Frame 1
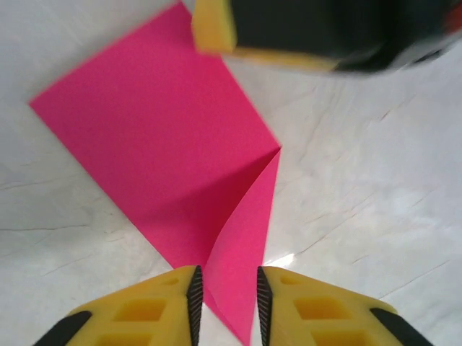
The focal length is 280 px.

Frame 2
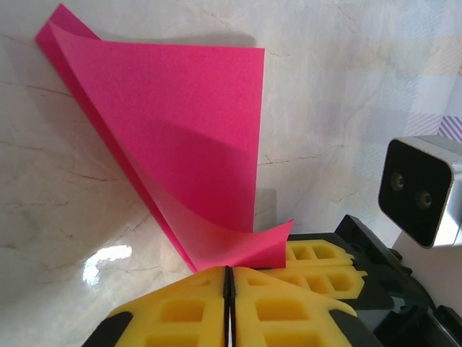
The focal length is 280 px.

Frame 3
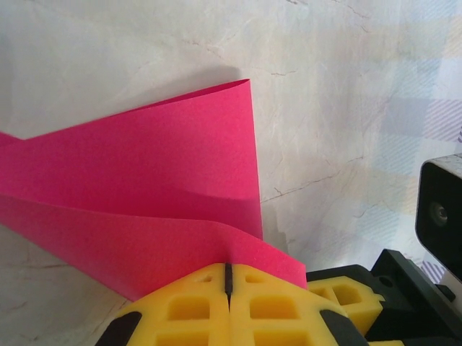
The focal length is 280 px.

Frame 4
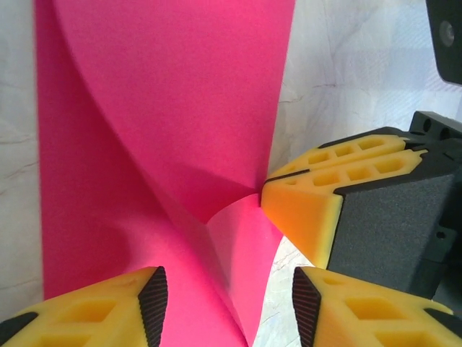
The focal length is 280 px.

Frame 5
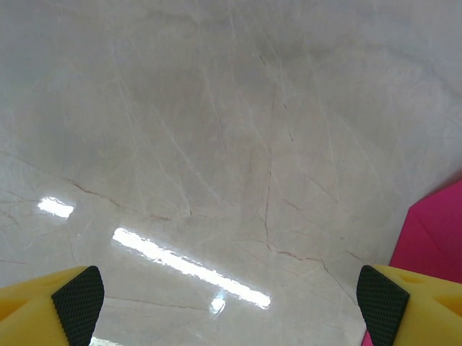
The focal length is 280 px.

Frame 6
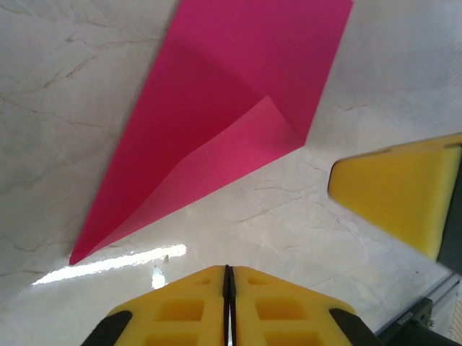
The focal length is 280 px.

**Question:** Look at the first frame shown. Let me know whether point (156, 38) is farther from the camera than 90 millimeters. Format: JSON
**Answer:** {"value": true}

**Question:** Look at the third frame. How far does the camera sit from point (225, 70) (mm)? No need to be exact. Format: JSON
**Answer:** {"value_mm": 92}

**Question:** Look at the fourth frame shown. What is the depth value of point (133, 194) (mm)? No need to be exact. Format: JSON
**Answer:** {"value_mm": 92}

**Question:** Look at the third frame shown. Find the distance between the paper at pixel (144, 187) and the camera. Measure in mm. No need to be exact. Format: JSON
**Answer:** {"value_mm": 79}

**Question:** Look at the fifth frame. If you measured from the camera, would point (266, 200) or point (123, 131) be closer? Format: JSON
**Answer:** {"value": "point (123, 131)"}

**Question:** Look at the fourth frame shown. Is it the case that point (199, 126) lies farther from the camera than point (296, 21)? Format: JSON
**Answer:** {"value": false}

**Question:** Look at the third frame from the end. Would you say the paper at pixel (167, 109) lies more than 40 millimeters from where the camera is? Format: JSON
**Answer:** {"value": true}

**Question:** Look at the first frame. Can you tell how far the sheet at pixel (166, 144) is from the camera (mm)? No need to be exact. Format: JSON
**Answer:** {"value_mm": 166}

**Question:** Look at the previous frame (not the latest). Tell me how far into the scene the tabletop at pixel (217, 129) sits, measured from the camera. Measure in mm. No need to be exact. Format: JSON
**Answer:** {"value_mm": 133}

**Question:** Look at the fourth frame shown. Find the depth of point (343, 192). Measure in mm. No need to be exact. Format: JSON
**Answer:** {"value_mm": 100}

